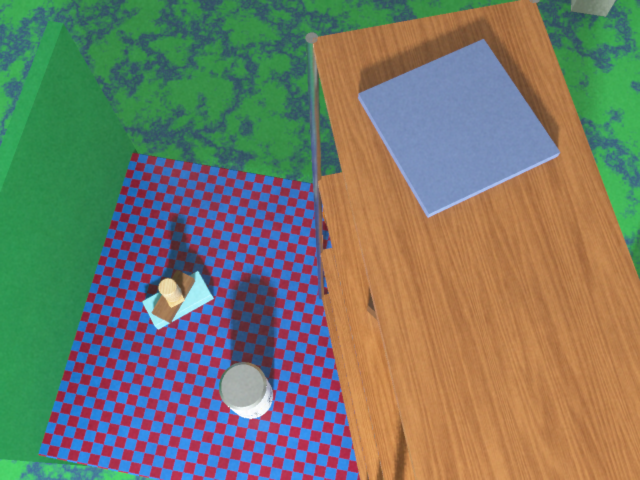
How far away from the viewer does the can at <246, 390> sit? Report lengths in centimetres. Leave out the unit.
95.0
What's the depth of pixel <198, 276> in this frame? Report lengths in centimetres. Leave out the unit.
110.7
Let me know the depth of pixel <391, 397>. Report lengths in centimetres. Leave out the unit.
61.3
Taking depth into account, what's the distance between the can at <246, 390> and the tile at <457, 127>? Report lengths in centimetres. Leave out the unit.
60.9
Need depth of the cylinder at <170, 290> from the camera. Report lengths in centimetres. Leave out the unit.
102.5
What depth would a depth sensor at the camera report for the tile at <457, 127>? Report lengths in centimetres. Leave out the unit.
44.1
What's the depth of pixel <271, 344> in this frame? Report lengths in centimetres. Leave out the unit.
109.4
What is the direct line distance between pixel <271, 344> and the cylinder at <170, 290>? Report lengths in centimetres. Leave out the unit.
18.3
